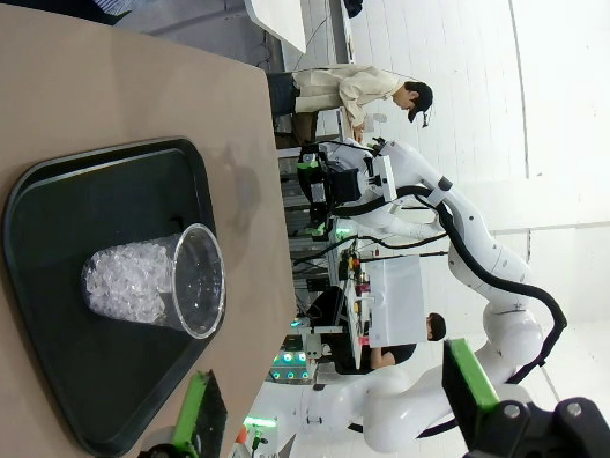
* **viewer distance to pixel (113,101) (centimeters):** 37.6
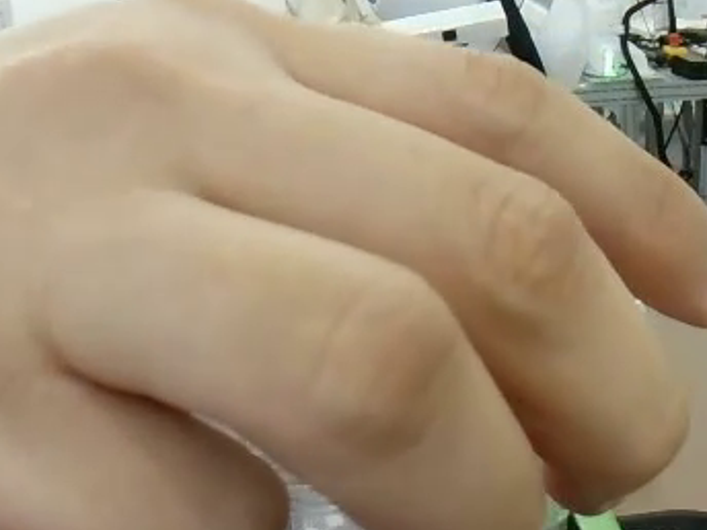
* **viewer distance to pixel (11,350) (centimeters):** 8.1
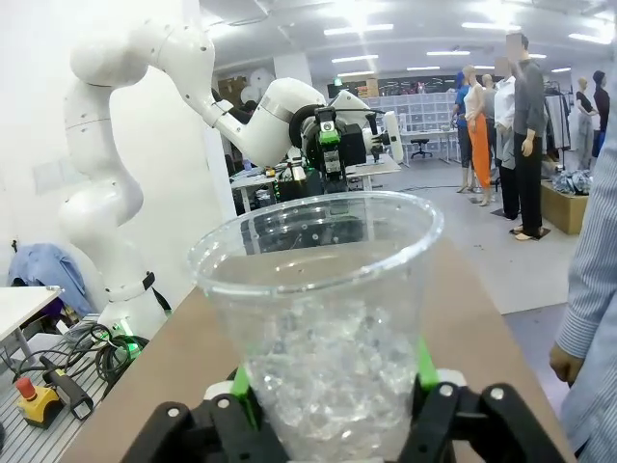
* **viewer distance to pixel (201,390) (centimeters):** 43.3
